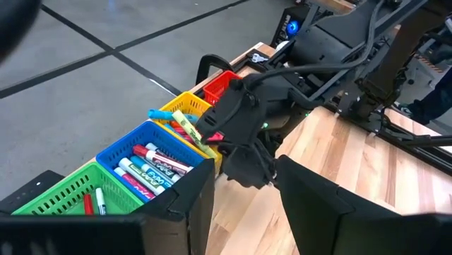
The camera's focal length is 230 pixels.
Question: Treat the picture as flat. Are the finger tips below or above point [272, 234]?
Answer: The finger tips appear above point [272, 234] in the picture.

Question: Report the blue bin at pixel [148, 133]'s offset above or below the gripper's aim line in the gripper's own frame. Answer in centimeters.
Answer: In the gripper's frame, the vertical correction needed to align with the blue bin at pixel [148, 133] is 9.5 cm down.

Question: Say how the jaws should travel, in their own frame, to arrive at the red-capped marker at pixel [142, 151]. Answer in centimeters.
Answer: Go 15.9 cm to the left, 11.6 cm down and 26.2 cm forward.

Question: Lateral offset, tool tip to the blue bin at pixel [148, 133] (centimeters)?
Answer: Roughly 15.6 cm to the left.

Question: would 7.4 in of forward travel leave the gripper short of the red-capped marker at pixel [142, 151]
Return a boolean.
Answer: true

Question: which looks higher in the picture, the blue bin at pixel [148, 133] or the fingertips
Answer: The blue bin at pixel [148, 133] is higher in the picture.

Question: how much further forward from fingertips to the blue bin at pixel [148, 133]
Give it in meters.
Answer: Roughly 0.296 m ahead of the tips.

